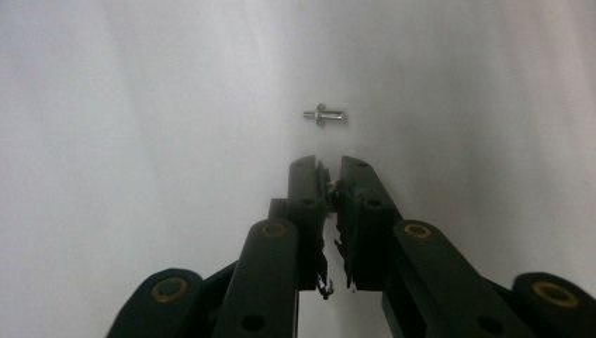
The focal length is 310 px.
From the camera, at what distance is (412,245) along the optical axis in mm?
67

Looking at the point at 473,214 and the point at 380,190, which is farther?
the point at 473,214

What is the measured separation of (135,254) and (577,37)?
0.207m

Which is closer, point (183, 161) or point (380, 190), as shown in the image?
point (380, 190)

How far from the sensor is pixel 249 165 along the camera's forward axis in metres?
0.130

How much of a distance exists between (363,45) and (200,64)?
69 millimetres

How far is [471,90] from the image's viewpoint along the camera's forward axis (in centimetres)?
12.7

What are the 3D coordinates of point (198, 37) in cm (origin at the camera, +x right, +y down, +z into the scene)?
(-4.1, -5.5, 12.8)

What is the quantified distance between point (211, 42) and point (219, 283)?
10.1 centimetres

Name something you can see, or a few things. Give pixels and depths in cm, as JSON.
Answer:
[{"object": "small silver screw", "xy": [324, 113], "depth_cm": 12.8}]

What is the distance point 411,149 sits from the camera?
12.9 centimetres

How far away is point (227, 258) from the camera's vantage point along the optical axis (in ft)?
0.435

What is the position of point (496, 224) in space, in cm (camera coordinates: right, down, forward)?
(8.5, 2.4, 13.0)

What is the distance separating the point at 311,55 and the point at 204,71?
4.5 cm

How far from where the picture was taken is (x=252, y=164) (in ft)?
0.427

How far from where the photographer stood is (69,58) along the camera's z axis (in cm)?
12.9

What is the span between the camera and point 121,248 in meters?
0.133
